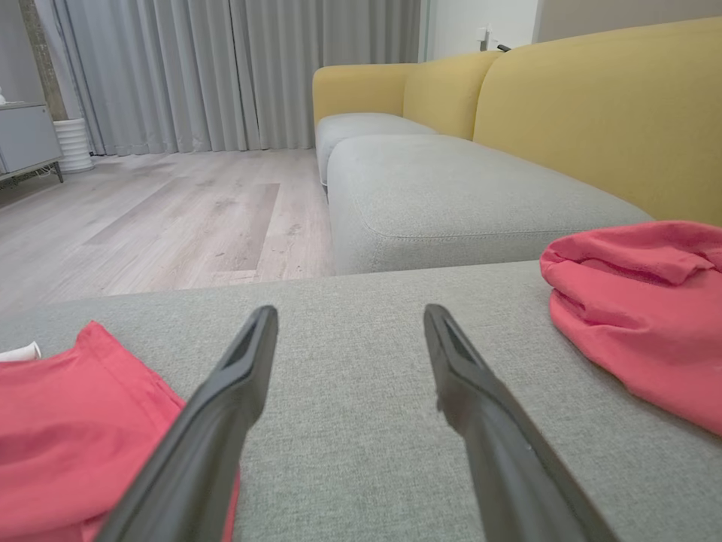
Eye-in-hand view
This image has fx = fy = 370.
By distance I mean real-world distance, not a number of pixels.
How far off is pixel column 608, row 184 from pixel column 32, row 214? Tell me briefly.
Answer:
236 cm
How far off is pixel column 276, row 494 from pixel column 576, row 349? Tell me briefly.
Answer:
21 cm
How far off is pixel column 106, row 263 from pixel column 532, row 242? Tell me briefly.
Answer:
132 cm
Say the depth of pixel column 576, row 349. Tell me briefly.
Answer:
It's roughly 25 cm from the lens.
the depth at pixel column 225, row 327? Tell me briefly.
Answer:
The depth is 29 cm.
